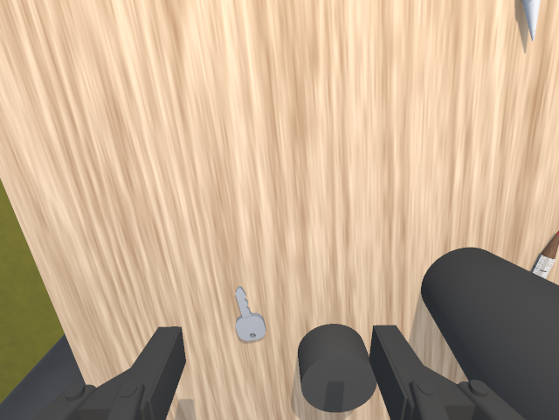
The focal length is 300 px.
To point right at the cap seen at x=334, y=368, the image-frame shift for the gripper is down.
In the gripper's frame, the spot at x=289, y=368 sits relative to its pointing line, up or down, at 8.8 cm down.
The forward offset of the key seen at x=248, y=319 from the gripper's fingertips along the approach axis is 6.7 cm.
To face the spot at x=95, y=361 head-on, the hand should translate 12.5 cm left and 7.9 cm down.
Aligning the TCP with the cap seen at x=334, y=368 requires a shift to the right.
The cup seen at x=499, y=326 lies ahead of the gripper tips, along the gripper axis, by 0.9 cm.
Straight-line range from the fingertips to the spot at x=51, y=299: 16.1 cm.
